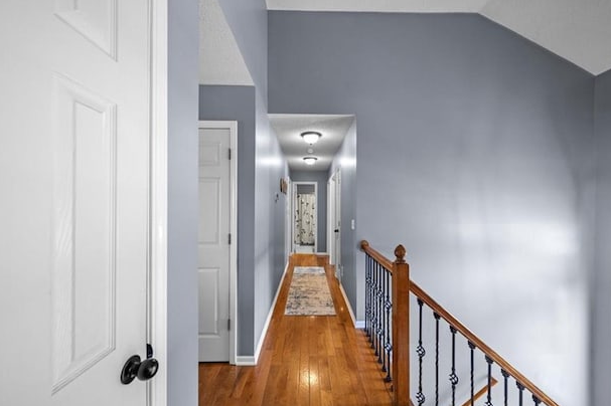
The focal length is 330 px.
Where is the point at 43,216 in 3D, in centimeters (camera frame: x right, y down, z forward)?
(-46, 2, 59)

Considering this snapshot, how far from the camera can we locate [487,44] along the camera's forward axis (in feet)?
12.3

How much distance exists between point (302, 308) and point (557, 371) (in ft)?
9.85

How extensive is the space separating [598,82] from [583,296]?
2454 mm

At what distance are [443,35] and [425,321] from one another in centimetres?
324

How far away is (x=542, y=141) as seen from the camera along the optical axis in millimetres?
3757

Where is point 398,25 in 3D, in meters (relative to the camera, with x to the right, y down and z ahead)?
(1.05, -2.02, 3.77)

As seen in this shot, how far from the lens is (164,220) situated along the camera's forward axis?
96 centimetres

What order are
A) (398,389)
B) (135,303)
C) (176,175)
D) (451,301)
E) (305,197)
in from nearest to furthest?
(135,303) < (176,175) < (398,389) < (451,301) < (305,197)

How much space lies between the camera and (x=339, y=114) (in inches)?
148

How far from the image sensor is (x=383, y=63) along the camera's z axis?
3.77 meters

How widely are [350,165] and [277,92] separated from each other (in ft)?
4.13

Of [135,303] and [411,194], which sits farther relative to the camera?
[411,194]

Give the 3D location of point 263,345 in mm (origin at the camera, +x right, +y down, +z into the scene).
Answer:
(-394, 1331, 3090)

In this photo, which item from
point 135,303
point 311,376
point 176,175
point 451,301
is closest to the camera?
point 135,303

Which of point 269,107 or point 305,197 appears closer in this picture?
point 269,107

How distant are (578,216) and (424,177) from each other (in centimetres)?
182

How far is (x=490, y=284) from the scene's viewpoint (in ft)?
12.2

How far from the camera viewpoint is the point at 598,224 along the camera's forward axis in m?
3.70

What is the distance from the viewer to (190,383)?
1.20m

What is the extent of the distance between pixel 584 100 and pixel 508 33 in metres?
1.17

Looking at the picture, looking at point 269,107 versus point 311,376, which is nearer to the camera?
point 311,376

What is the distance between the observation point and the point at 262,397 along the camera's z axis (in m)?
2.27
